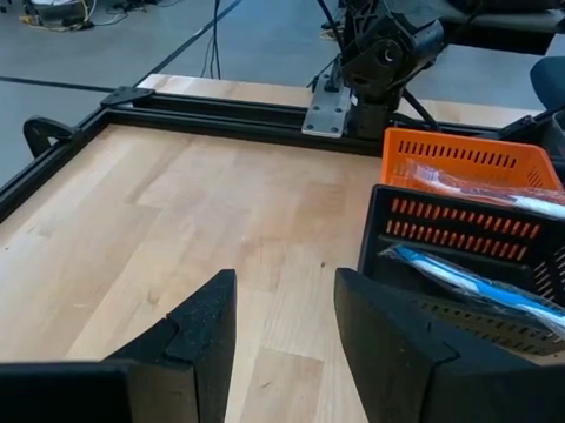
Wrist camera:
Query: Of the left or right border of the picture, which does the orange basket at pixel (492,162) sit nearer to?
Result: right
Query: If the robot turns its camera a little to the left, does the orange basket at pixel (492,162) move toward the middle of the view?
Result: no
